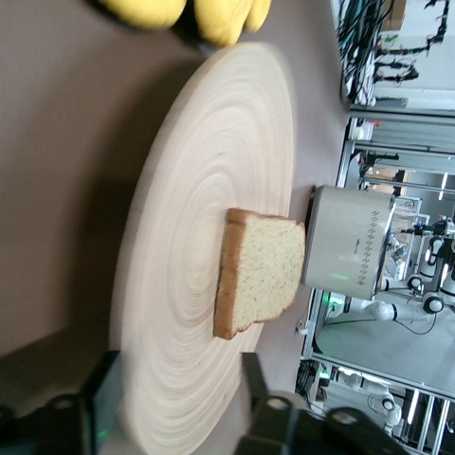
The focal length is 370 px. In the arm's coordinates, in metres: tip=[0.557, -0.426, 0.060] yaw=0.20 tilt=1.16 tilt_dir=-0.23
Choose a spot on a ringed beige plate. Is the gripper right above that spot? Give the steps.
Ringed beige plate: at (222, 154)
Going straight down, the gripper lands at: (131, 351)
Offset right in the image ≈ 0.139 m
Offset up in the image ≈ 0.058 m
Image right, in the arm's axes = (cos(yaw), sin(yaw)) = (cos(0.20), sin(0.20)) = (0.980, 0.199)
Image up, in the arm's axes = (-sin(yaw), cos(yaw)) = (-0.199, 0.980)
Move = offset right × image right + offset up × image up = 0.139 × (0.980, 0.199) + 0.058 × (-0.199, 0.980) = (0.125, 0.085) m
New position = tip + move = (0.557, -0.426) + (0.125, 0.085) = (0.682, -0.341) m
Distance to move = √(0.125² + 0.085²) = 0.151 m
Lined up (within 0.02 m)? 0.151 ≥ 0.02, so no
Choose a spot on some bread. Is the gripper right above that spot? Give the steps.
Bread: at (263, 245)
Going straight down, the gripper lands at: (131, 351)
Offset right in the image ≈ 0.185 m
Offset up in the image ≈ -0.037 m (as if seen from straight overhead; perspective puts the point's pixel above the landing spot)
Image right, in the arm's axes = (cos(yaw), sin(yaw)) = (cos(0.20), sin(0.20)) = (0.980, 0.199)
Image up, in the arm's axes = (-sin(yaw), cos(yaw)) = (-0.199, 0.980)
Move = offset right × image right + offset up × image up = 0.185 × (0.980, 0.199) + (-0.037) × (-0.199, 0.980) = (0.189, 0.001) m
New position = tip + move = (0.557, -0.426) + (0.189, 0.001) = (0.746, -0.425) m
Distance to move = √(0.189² + 0.001²) = 0.189 m
Lined up (within 0.02 m)? 0.189 ≥ 0.02, so no
